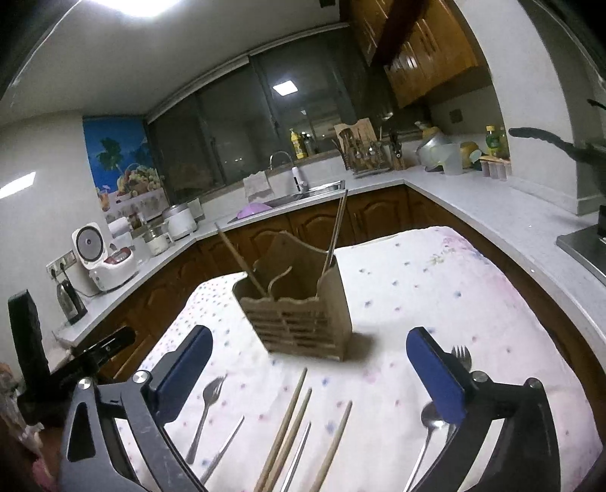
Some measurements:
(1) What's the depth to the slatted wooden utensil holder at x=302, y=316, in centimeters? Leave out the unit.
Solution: 31
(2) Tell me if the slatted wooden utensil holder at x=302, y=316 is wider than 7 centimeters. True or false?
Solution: true
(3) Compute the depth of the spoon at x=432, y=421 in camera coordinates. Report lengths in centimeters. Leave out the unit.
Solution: 18
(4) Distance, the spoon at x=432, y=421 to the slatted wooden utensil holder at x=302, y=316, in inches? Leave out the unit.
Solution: 8
